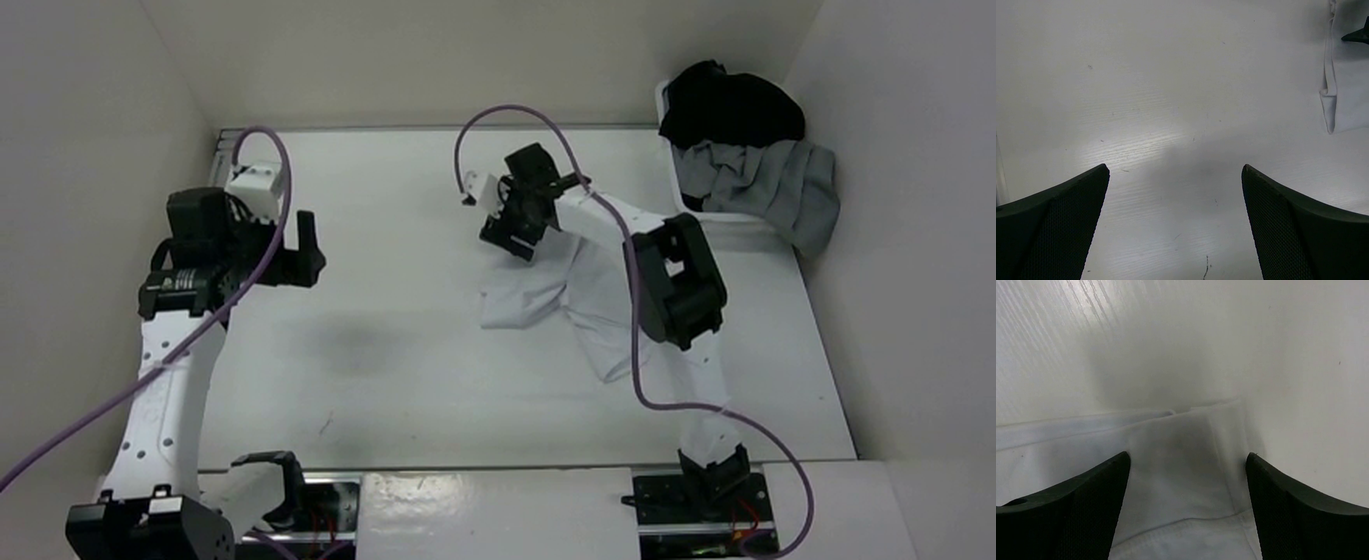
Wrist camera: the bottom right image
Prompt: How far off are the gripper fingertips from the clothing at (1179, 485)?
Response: approximately 2.0 centimetres

